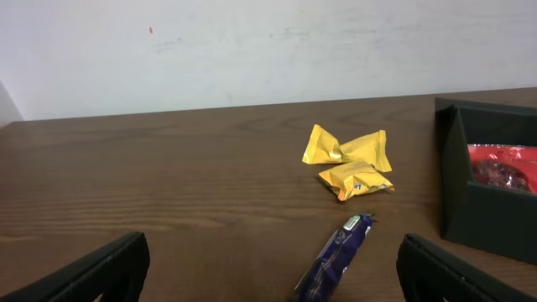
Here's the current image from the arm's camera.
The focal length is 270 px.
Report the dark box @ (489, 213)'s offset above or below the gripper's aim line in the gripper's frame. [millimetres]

83 down

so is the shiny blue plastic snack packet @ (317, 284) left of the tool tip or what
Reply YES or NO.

NO

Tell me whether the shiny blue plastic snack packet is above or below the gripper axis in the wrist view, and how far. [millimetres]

117 down

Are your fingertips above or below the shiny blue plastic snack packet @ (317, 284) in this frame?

above

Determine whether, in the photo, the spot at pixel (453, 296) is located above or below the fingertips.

below

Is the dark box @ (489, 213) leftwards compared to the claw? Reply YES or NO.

NO

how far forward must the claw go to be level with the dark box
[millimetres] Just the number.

121

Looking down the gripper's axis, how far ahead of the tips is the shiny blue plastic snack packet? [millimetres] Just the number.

76

